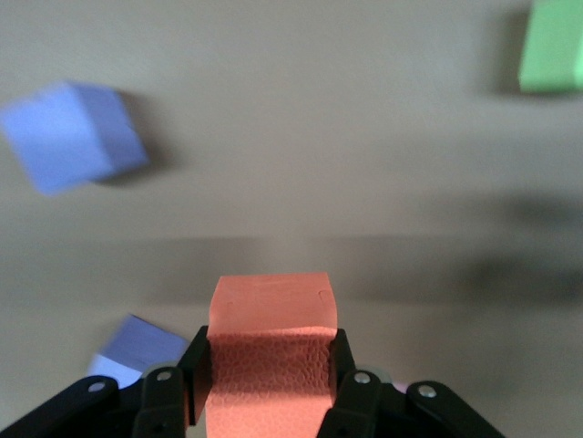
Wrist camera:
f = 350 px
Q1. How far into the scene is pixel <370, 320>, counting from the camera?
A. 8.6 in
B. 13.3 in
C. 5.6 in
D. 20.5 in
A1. B

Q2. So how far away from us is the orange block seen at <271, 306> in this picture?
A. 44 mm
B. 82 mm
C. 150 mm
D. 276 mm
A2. C

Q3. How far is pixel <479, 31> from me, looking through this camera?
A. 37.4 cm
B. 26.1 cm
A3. B

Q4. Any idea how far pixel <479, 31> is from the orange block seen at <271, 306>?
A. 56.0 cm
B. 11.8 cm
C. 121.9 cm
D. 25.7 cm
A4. D

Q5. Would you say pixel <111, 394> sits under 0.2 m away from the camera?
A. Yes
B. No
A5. A

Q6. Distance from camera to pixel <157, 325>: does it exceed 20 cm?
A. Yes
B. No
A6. A

